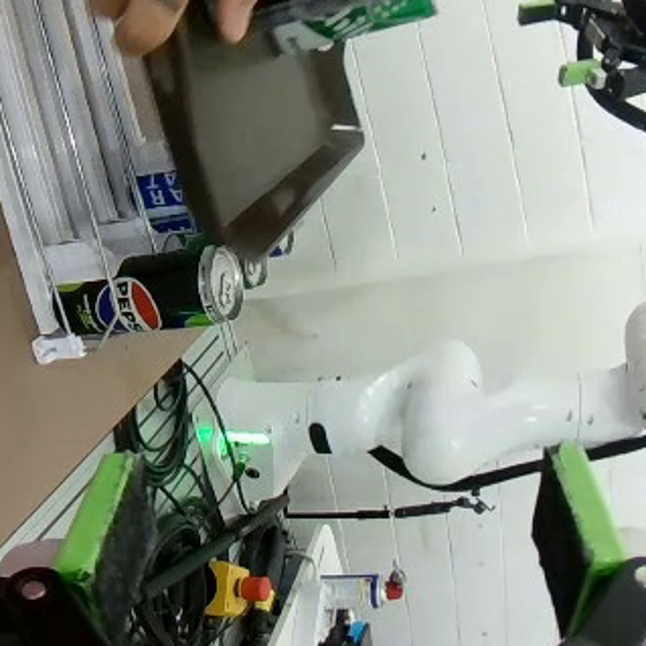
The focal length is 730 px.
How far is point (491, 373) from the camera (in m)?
2.088
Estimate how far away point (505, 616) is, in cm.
222.2
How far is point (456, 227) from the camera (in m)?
2.021
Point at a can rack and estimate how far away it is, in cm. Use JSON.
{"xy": [67, 150], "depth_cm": 58.9}
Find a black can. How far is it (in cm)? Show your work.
Location: (181, 288)
Endpoints: (60, 297), (242, 282)
Apparent size = √((242 − 60)² + (297 − 282)²) = 183 px
Physical size ≈ 13.3 cm
Distance from the camera = focal length × physical size / apparent size = 730 × 13.3 / 183 = 53.1 cm
